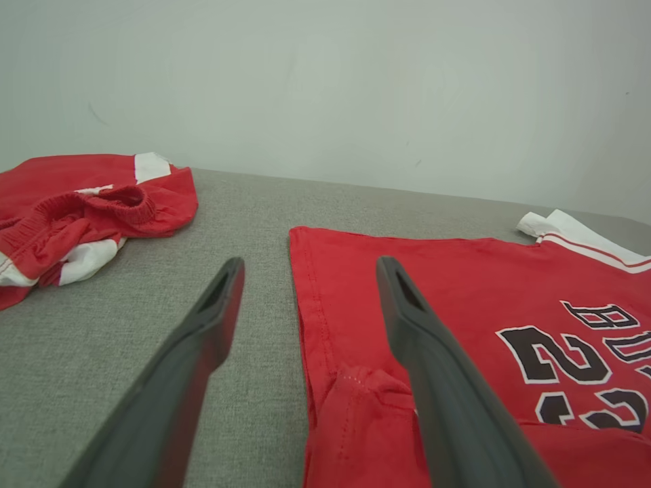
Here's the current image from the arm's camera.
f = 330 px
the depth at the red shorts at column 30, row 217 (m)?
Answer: The camera is 0.19 m from the red shorts at column 30, row 217.
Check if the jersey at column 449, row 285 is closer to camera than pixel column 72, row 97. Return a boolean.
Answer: true
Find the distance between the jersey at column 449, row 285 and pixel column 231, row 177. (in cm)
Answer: 27 cm
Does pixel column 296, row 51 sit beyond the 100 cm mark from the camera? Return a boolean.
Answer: false
